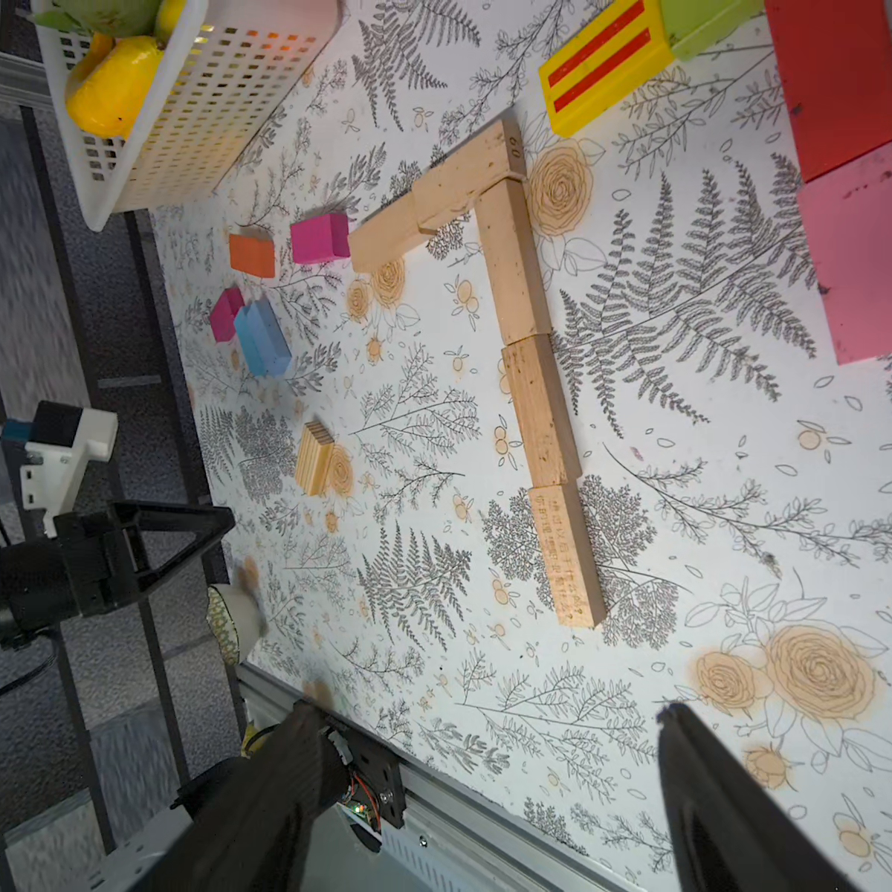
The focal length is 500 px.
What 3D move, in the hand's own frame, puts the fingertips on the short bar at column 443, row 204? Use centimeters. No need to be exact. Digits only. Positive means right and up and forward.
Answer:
[-3, 8, 25]
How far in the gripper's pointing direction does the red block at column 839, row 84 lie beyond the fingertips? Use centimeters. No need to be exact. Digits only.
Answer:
14
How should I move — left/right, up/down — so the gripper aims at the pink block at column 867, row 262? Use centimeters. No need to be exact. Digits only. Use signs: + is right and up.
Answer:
[13, 7]
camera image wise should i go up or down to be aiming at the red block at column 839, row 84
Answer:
up
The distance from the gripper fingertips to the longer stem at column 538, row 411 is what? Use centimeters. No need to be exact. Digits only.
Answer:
19
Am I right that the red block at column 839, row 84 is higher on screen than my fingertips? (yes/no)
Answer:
Yes.
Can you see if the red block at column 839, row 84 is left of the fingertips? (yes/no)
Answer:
No.
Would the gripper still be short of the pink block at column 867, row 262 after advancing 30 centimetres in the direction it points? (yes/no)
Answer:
No.
